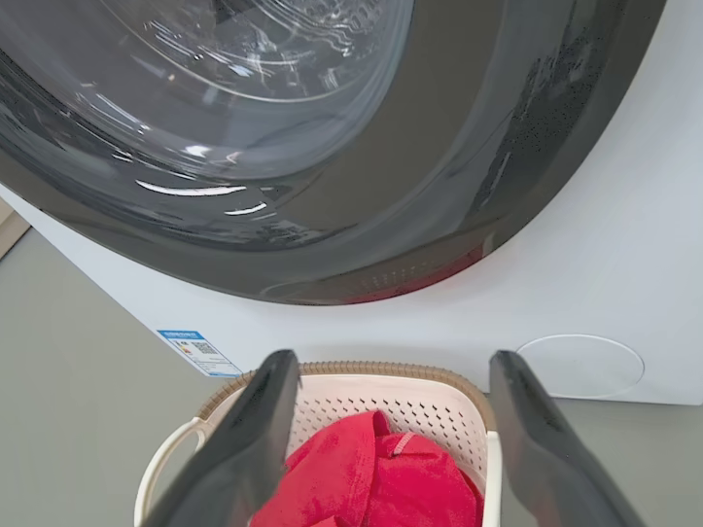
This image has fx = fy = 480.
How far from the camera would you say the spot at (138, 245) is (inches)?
14.3 in
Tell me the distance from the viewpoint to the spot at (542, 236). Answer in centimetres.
27.5 cm
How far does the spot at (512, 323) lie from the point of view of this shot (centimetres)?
35.3 cm
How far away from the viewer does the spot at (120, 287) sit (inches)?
19.1 in
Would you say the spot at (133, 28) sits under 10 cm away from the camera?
No
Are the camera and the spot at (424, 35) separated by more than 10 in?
No
